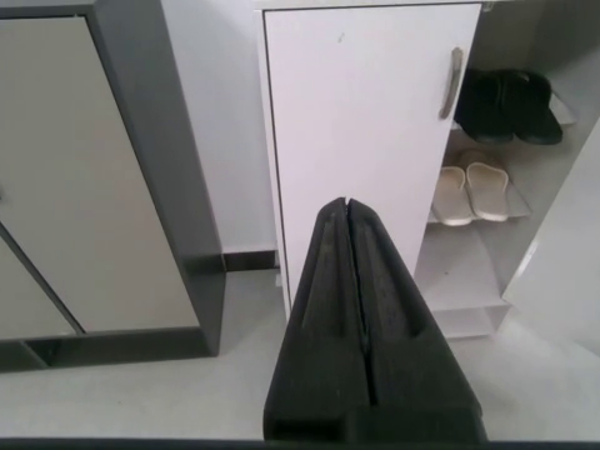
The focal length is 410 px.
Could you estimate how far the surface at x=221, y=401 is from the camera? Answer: 96.9 cm
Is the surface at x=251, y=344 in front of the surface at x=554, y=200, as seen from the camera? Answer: no
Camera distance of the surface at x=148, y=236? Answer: 69.6 cm
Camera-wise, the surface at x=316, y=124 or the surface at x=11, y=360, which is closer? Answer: the surface at x=316, y=124
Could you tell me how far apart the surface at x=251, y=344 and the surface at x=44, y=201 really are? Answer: 60.6 cm
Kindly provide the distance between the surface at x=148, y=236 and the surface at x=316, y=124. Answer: 34.4 cm
